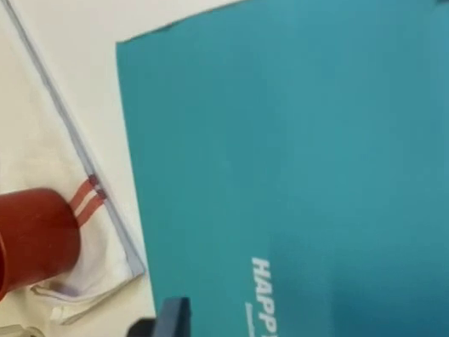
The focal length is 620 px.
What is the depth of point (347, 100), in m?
0.156
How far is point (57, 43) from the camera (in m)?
0.503
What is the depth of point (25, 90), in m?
0.532
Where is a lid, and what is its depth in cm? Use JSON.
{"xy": [308, 130], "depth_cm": 16.9}
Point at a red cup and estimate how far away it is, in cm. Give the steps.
Position in the image: (36, 233)
Opposite edges: (6, 194), (16, 289)
Size in pixels = √((16 - 6)² + (289 - 194)²) = 96 px
Actual size ≈ 7.9 cm
Depth = focal length · actual size / size in pixels = 620 · 7.9 / 96 = 51.0 cm
